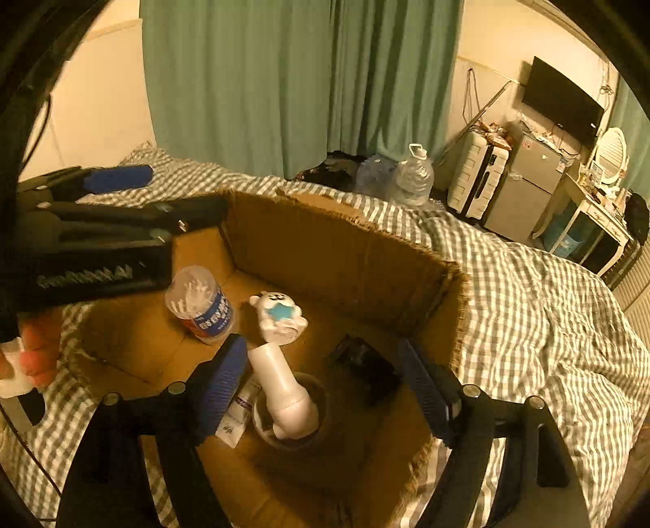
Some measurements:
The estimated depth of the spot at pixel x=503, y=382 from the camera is 24.4 centimetres.
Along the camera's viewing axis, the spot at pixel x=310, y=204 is 21.5 centimetres out.
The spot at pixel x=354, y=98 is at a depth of 167.2 centimetres.
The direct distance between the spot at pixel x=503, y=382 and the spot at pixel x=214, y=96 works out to 124.6 centimetres.
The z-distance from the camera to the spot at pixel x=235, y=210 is 25.1 centimetres.
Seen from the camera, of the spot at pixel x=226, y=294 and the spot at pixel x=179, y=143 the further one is the spot at pixel x=179, y=143.
